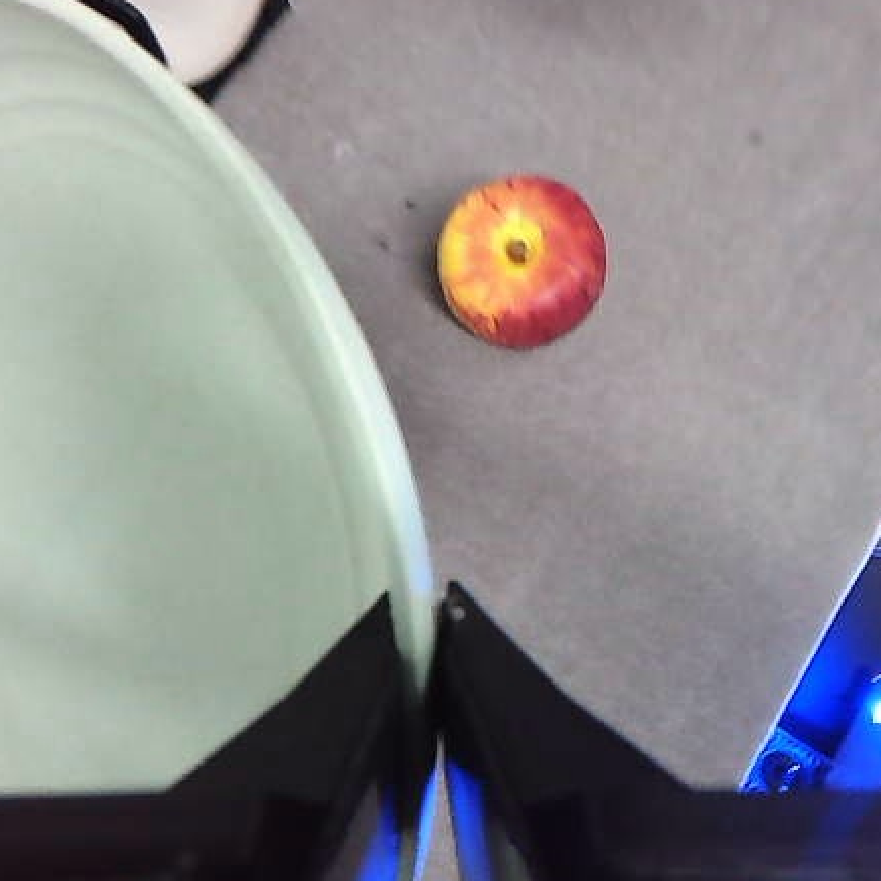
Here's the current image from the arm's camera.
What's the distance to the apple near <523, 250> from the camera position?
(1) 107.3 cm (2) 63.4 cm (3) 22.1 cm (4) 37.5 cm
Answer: (4) 37.5 cm
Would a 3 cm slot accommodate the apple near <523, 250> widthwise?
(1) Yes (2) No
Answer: (2) No
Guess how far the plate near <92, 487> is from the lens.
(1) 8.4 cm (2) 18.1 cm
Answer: (2) 18.1 cm
